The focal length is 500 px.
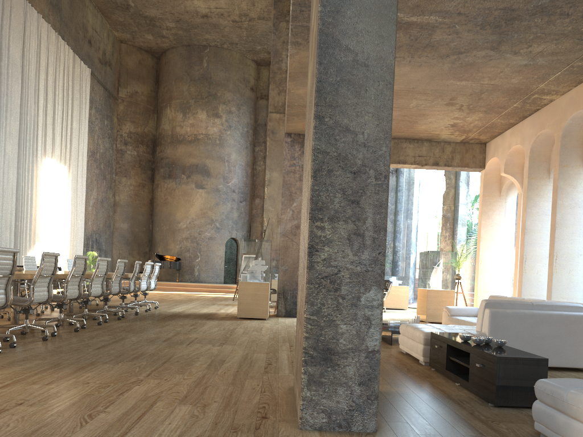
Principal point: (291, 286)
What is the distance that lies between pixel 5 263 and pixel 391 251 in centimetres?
1365

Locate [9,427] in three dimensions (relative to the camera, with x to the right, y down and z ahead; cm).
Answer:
(-150, 75, 266)

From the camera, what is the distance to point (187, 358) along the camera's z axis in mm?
5026

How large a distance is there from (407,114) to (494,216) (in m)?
3.26

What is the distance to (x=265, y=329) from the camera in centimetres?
796

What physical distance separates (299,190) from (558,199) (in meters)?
4.87

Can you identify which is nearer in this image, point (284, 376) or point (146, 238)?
point (284, 376)

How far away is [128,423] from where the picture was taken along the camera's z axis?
9.28 ft

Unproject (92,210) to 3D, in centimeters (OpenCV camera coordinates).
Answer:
(-841, -321, 2115)

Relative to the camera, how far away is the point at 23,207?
597 inches

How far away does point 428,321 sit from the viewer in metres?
10.6

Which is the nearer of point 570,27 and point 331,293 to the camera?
point 331,293

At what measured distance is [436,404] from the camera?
3.58 metres

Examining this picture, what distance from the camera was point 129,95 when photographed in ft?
78.9

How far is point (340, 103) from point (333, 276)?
3.21 ft

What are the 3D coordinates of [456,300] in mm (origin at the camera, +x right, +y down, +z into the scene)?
(3706, 315, 11211)

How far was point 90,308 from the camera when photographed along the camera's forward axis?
10.6 meters

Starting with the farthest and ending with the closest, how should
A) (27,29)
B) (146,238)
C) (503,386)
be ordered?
(146,238) > (27,29) > (503,386)

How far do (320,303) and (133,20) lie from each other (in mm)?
23092

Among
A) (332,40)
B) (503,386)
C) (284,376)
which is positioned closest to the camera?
(332,40)

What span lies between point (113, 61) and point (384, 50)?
23622 mm

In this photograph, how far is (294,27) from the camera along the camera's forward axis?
5996 mm

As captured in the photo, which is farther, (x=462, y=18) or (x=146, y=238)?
(x=146, y=238)
